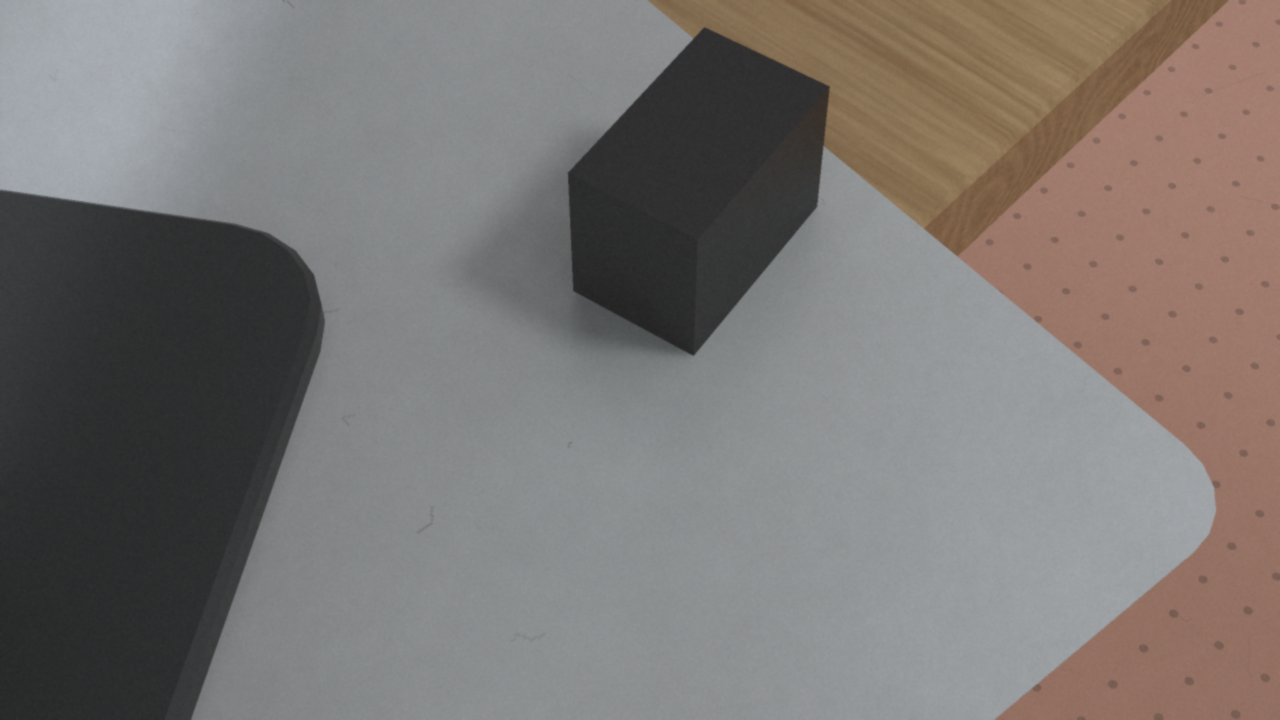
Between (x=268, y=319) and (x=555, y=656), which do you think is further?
(x=268, y=319)

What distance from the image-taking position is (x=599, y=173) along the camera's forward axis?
1.314 ft

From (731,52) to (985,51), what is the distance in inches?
3.25

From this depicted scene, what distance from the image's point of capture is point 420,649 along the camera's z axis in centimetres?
38.0

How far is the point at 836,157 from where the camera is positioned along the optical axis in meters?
0.454

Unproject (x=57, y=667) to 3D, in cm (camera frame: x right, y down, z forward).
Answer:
(-10.6, 5.6, 36.7)

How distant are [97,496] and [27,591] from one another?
0.076ft

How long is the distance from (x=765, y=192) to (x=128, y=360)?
13.4 cm

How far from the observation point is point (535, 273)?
1.424 ft

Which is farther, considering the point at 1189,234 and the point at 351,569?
the point at 1189,234

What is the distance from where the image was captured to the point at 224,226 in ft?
1.407

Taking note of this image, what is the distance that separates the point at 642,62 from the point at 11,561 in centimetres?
18.5

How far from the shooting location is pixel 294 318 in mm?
414

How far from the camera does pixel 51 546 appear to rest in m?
0.382

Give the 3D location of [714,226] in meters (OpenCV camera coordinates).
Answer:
(0.015, -0.026, 0.395)

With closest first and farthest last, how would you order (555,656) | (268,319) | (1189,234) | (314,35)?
(555,656) → (268,319) → (314,35) → (1189,234)

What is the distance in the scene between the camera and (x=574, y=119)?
18.14 inches

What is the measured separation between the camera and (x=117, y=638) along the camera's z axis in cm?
37.0

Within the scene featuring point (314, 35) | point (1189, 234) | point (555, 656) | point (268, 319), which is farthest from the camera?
point (1189, 234)

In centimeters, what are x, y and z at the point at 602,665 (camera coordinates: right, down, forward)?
(-0.7, 5.7, 37.8)

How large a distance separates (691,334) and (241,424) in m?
0.093

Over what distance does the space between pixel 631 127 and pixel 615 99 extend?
58 mm

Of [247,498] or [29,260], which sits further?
[29,260]
